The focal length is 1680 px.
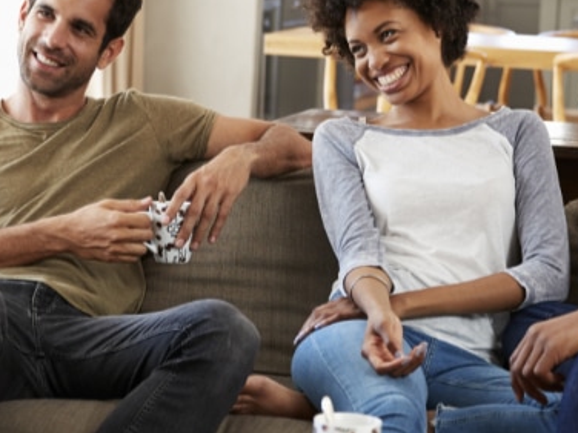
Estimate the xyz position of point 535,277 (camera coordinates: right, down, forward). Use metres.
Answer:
(0.37, 0.09, 2.50)

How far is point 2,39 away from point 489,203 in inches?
162

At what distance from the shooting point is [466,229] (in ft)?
8.42

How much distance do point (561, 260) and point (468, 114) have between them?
310mm

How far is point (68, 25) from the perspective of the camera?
105 inches

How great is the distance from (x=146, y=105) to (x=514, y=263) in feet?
2.17

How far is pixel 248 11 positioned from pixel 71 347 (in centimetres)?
446

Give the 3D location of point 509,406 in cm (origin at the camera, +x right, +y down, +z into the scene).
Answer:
(31, 26, 235)

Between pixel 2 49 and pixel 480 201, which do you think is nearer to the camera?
pixel 480 201

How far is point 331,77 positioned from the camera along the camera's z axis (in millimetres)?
5562

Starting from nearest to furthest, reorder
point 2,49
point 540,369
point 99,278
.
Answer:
point 540,369, point 99,278, point 2,49

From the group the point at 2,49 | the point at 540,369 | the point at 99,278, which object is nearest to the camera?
the point at 540,369

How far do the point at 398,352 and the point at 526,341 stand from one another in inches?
7.4

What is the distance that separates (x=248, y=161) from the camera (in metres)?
2.65

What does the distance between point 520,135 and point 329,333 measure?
1.58ft

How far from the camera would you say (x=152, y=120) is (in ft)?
9.11

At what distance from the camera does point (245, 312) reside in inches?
110

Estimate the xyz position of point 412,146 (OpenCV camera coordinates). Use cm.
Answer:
(19, -11, 262)

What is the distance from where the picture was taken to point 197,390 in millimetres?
2321

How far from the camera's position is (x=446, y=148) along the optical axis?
2.62 meters

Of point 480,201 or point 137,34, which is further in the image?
point 137,34

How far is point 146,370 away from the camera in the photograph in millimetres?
2438
